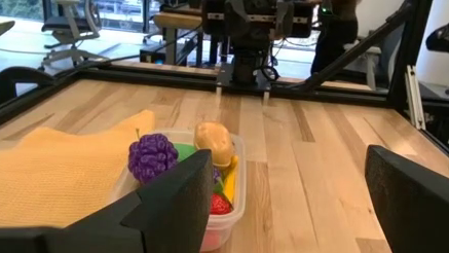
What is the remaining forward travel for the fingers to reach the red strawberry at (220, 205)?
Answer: Approximately 156 mm.
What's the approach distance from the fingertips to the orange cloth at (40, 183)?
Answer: Approximately 193 mm.
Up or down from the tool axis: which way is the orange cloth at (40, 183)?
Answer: Down.
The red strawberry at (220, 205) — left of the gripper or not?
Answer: Yes.
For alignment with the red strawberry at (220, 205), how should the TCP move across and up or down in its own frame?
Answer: 44 mm to the left / 133 mm down.
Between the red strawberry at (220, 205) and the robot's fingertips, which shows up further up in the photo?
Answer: The robot's fingertips.
